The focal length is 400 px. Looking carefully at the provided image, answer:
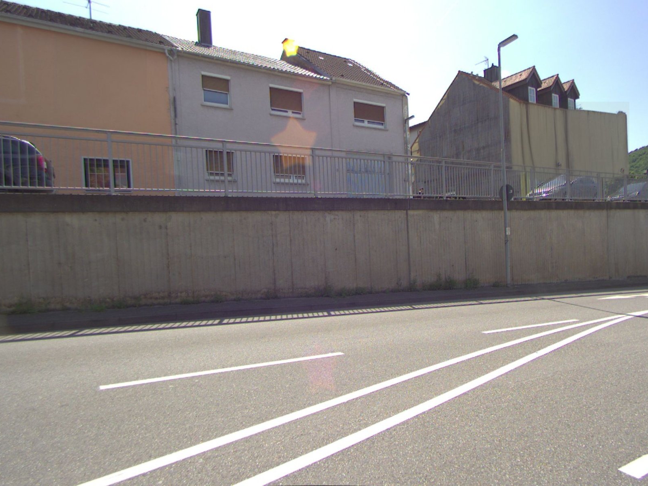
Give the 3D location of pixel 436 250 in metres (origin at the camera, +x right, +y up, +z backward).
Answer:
(3.65, -0.23, -12.95)

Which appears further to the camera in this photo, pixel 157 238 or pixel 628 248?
pixel 628 248

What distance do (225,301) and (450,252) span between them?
25.4 ft

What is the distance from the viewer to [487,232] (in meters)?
14.2

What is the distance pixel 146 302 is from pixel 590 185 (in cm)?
1866

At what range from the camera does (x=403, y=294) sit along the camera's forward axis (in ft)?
35.4

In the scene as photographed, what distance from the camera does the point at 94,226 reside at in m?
8.08

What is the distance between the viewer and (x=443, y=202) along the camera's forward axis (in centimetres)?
1298

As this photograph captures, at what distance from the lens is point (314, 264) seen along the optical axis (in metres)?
10.7

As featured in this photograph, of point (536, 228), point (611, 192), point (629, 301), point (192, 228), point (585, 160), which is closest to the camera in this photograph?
point (192, 228)

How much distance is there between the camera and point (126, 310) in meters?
7.65

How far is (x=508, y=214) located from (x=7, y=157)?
14716mm

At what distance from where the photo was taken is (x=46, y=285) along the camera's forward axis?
303 inches

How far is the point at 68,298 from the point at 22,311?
74cm

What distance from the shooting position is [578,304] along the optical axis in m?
10.2

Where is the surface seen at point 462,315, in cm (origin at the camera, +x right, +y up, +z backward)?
(288, -144, -830)

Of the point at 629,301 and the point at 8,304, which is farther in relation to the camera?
the point at 629,301

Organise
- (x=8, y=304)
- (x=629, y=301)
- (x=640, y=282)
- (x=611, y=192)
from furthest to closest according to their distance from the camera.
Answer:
(x=611, y=192)
(x=640, y=282)
(x=629, y=301)
(x=8, y=304)

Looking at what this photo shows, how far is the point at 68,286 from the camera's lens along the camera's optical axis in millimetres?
7847

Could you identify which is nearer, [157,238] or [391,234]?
[157,238]

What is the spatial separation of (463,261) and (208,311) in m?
9.02

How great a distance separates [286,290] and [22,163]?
631 cm

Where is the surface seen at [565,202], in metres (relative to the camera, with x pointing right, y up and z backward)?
(10.02, 1.62, -16.60)
